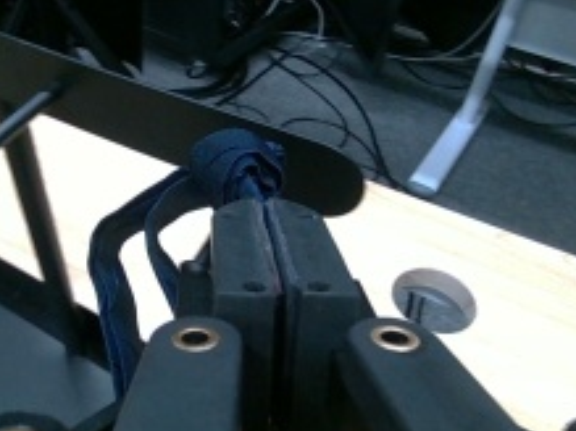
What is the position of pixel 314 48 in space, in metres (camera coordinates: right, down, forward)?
(0.080, -0.544, 1.899)

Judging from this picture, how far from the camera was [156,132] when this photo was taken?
155 mm

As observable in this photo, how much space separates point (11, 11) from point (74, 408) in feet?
4.214

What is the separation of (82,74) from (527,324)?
296 mm

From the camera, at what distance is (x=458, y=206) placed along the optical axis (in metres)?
1.404

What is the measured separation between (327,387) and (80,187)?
1.151 ft

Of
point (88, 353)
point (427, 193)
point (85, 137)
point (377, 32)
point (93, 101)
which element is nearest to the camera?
point (93, 101)

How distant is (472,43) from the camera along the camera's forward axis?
181.7 cm

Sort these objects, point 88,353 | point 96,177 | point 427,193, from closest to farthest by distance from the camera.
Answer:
point 88,353, point 96,177, point 427,193

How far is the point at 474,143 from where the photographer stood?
159.7cm

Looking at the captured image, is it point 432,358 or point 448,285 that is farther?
point 448,285

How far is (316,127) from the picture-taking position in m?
1.595

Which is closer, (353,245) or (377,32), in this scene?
(353,245)

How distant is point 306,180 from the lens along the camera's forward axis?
13.6 centimetres

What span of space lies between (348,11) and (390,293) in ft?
4.982

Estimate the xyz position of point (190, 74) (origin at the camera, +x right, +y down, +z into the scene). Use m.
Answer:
(-0.289, -0.415, 1.672)

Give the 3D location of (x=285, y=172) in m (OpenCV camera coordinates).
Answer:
(-0.001, -0.010, 0.137)

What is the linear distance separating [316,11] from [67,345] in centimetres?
175.6

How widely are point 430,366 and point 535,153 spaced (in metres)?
1.655

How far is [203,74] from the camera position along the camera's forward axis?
1.675 meters

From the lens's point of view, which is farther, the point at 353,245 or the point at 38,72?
the point at 353,245

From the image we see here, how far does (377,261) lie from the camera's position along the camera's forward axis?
0.374 m

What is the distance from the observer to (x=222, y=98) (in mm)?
1645
